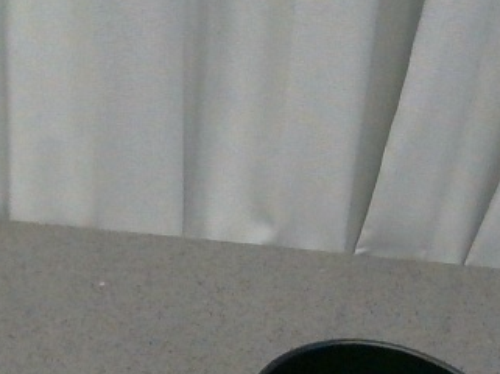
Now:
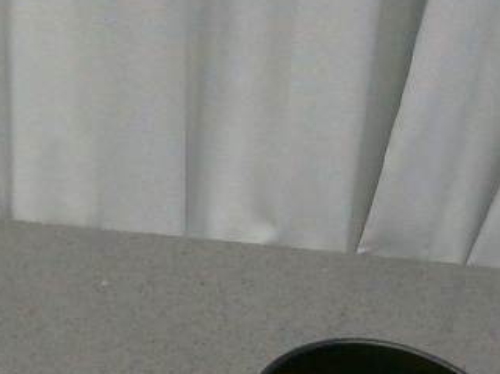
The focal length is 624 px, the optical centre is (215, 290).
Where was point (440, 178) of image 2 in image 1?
[437, 178]
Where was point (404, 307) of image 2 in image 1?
[402, 308]
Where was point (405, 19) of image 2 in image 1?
[403, 19]
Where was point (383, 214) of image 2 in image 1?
[381, 214]
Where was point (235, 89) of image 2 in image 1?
[233, 89]
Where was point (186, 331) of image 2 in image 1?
[183, 331]
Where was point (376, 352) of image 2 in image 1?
[373, 353]
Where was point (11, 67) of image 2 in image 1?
[8, 68]
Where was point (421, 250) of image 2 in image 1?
[419, 250]
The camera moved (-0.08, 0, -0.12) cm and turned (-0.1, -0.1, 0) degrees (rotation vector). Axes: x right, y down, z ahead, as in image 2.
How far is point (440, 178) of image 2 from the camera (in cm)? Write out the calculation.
In image 1: (437, 178)
Lens distortion: small
Without the rotation = (437, 178) rotated by (0.1, 0.1, 0) degrees = (438, 177)
Disparity in x = 438 − 440 = -2 px, too small to triangulate
Depth by eye ≈ 64.3 cm
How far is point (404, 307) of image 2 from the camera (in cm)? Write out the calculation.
In image 1: (402, 308)
Lens distortion: small
Without the rotation = (402, 308) rotated by (0.1, 0.1, 0) degrees = (403, 307)
Disparity in x = 403 − 404 = -1 px, too small to triangulate
Depth by eye ≈ 62.4 cm
